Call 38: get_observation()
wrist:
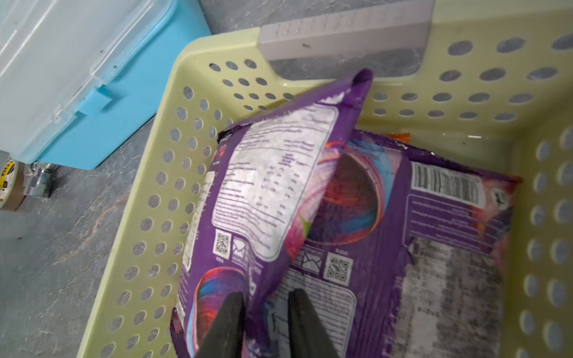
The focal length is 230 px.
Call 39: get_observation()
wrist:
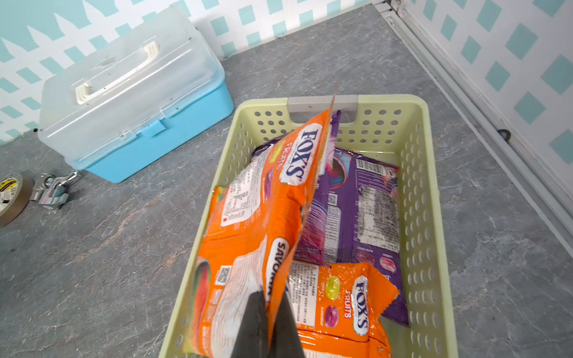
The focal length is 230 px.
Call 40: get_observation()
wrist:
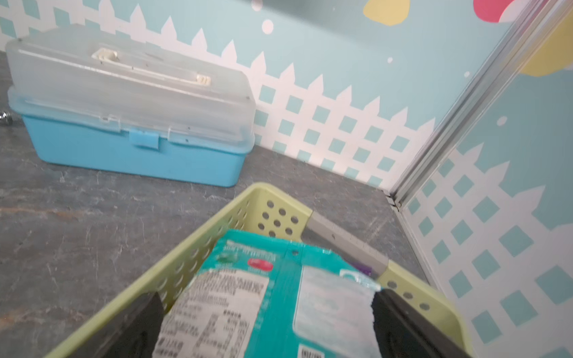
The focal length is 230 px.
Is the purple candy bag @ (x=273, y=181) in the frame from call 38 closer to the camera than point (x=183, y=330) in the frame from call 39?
Yep
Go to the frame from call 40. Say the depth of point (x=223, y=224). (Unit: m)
Roughly 0.196 meters
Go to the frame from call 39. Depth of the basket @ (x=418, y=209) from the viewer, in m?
Roughly 0.227 meters
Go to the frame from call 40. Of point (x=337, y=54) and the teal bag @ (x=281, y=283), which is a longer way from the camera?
Point (x=337, y=54)
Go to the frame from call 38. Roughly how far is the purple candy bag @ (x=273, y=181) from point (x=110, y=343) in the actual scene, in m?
Roughly 0.139 meters
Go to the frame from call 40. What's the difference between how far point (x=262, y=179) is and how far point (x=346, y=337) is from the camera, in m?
Roughly 0.272 meters
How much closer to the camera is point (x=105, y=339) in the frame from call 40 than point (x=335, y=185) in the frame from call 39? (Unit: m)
0.187 meters
